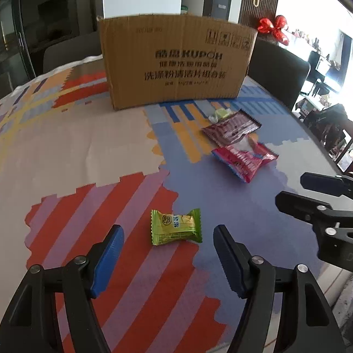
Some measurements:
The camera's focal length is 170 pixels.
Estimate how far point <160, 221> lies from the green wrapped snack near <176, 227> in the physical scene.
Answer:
1.5 cm
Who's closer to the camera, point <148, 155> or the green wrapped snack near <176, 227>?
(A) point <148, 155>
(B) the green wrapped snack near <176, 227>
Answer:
(B)
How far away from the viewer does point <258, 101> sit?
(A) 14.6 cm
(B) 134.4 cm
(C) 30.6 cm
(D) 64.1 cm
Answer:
(C)
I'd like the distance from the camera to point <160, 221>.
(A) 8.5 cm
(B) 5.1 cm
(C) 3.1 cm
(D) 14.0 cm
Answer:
(D)
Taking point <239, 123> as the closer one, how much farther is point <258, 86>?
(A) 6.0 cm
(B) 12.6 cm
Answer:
(B)
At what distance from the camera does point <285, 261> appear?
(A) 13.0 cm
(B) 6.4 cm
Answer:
(A)
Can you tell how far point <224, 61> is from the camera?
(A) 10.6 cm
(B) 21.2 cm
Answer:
(B)
